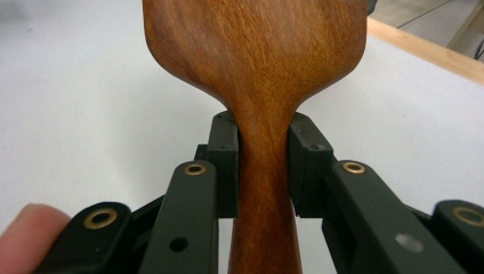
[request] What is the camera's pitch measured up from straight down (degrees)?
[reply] 41 deg
